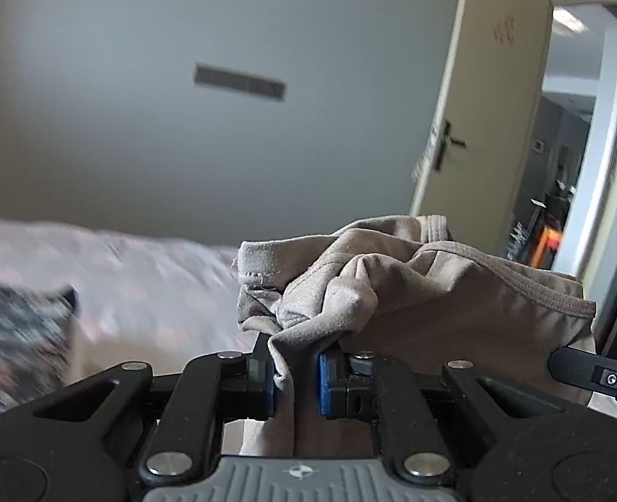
what is distance of the spot at x=343, y=0 to the camera
[metres] Tell me briefly.
The depth of the spot at x=343, y=0 is 1.87m.
what is distance of the spot at x=128, y=404 to the camera
[metres] Tell me briefly.
The depth of the spot at x=128, y=404 is 0.08m.
what is distance of the spot at x=252, y=137 to the camera
[metres] Tell me briefly.
The depth of the spot at x=252, y=137 is 1.96m.
what is distance of the spot at x=528, y=248 to the camera
[metres] Tell me briefly.
The depth of the spot at x=528, y=248 is 4.06m.
